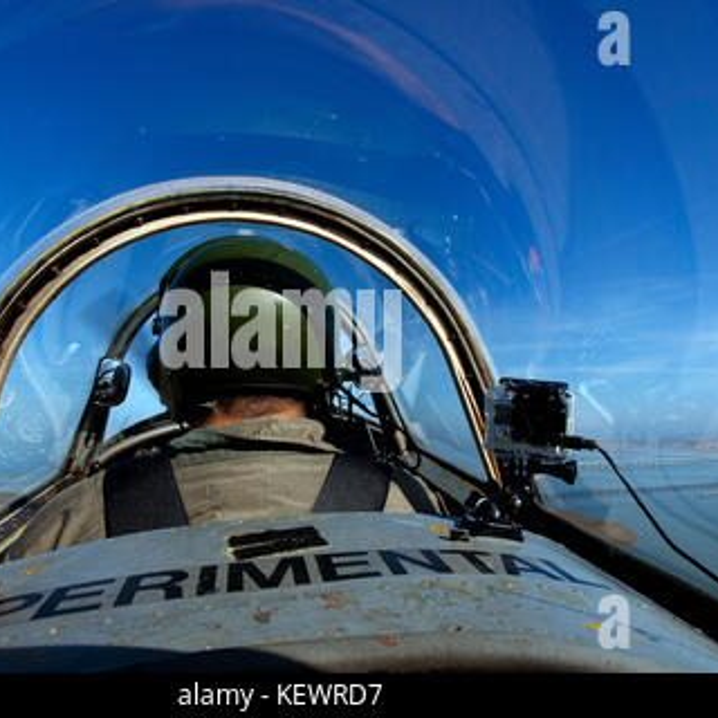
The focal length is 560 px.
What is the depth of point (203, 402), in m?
0.829
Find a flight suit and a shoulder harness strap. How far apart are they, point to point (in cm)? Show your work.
Flight suit: at (212, 481), depth ≈ 66.9 cm
Shoulder harness strap: at (142, 496), depth ≈ 62.6 cm
Difference across the image ≈ 7.3 cm
Depth difference = 66.9 − 62.6 = 4.3 cm
Total distance = √(difference across the image² + depth difference²) = √(7.3² + 4.3²) = 8.5 cm
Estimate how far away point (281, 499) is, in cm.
65.5
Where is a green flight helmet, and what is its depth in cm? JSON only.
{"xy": [243, 326], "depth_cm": 83.0}
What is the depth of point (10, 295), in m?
1.102
